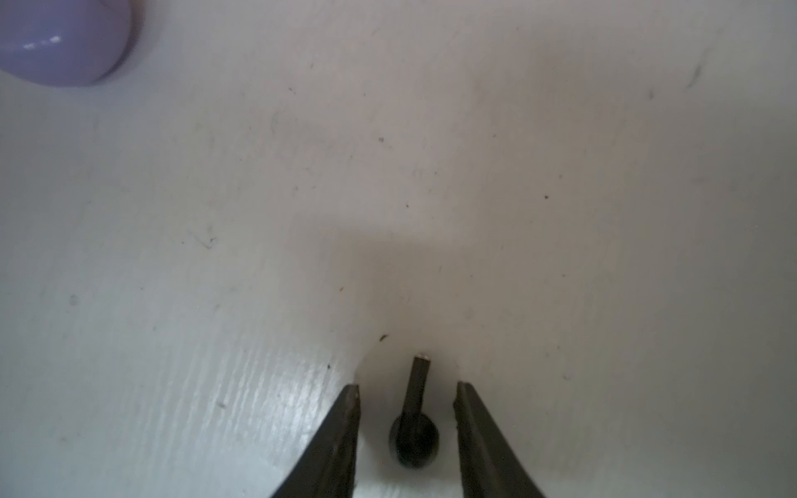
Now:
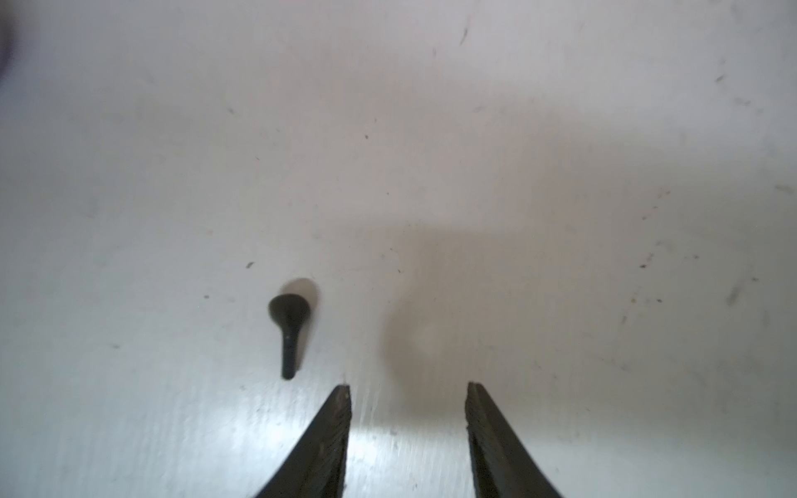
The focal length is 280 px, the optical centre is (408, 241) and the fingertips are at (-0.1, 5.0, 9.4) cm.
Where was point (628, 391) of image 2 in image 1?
out of view
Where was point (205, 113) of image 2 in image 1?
[349, 137]
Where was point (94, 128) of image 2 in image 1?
[216, 139]
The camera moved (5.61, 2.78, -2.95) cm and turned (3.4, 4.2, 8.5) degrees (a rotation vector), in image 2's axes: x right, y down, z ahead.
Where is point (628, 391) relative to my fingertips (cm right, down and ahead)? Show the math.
Same point in image 1: out of view, so can't triangulate
Depth by eye ≈ 12.6 cm
Right of the camera ≈ 9.9 cm
Down from the camera ≈ 6.3 cm
Offset = (right, down, depth) − fingertips = (9.9, 6.3, 12.6) − (-0.1, 5.0, 9.4) = (10.0, 1.3, 3.2) cm
Between the fingers? no
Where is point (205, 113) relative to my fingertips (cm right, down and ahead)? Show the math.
Same point in image 1: (349, 137)
Lens distortion: small
Corrected for the turn = (349, 137) rotated by (-3.4, -4.2, -8.5) degrees = (315, 165)
Shift in x = 315 − 205 = 110 px
Pixels from centre = 315 − 408 = -93 px
Depth = (focal length × move right − pixels from centre × move ahead) / shift = (280 × 5.61 − (-93) × (-2.95)) / 110 = (1570.8 − 274.35) / 110 = 1296.45 / 110 = 11.8 cm
Right of the camera ≈ -8.6 cm
Down from the camera ≈ -5.1 cm
Offset = (right, down, depth) − fingertips = (-8.6, -5.1, 11.8) − (-0.1, 5.0, 9.4) = (-8.5, -10.1, 2.4) cm
Between the fingers? no
